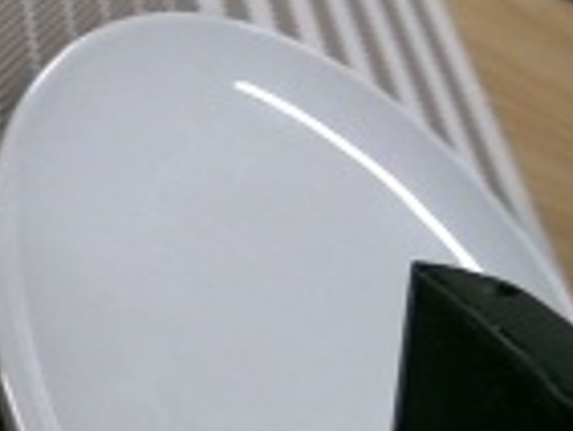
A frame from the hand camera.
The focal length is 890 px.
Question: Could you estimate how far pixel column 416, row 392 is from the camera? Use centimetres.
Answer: 10.1 cm.

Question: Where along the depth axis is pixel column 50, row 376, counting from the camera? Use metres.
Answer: 0.172 m.

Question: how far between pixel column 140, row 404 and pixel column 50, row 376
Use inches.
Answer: 0.8 in.

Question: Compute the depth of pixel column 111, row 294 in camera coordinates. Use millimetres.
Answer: 194 mm.

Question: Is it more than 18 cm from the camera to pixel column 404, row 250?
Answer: Yes.

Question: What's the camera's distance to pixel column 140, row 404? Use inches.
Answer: 7.2 in.

